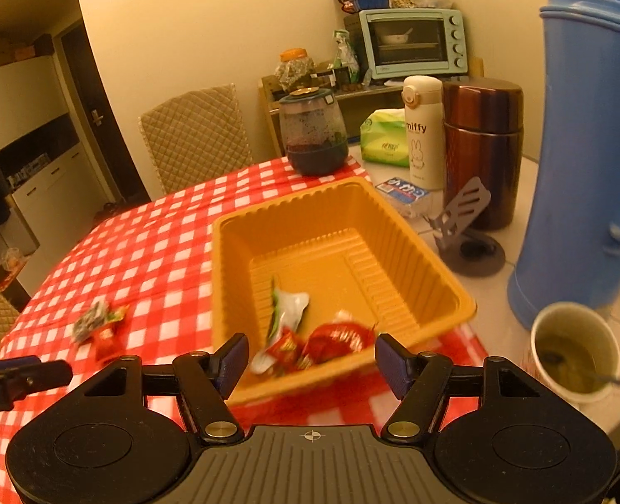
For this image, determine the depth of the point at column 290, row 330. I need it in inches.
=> Its depth is about 11.5 in.
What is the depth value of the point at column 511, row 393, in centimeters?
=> That's 6.9 cm.
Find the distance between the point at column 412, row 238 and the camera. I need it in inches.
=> The camera is 11.7 in from the point at column 412, row 238.
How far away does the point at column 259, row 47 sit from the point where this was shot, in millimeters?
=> That's 1169 mm.
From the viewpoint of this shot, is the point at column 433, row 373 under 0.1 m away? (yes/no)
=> Yes
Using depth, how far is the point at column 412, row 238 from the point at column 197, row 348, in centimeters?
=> Somewhere around 26.3 cm.
